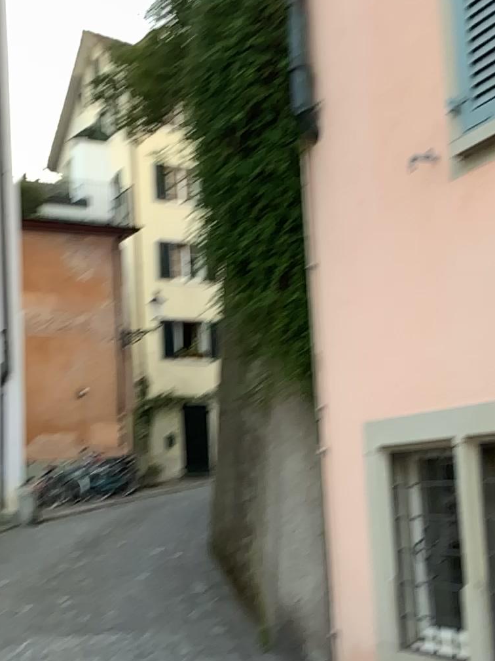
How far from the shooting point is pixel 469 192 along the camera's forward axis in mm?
4353

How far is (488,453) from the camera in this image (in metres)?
4.26

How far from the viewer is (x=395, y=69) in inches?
193

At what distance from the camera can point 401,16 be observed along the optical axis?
4.85m

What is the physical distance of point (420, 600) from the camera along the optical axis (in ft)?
16.0
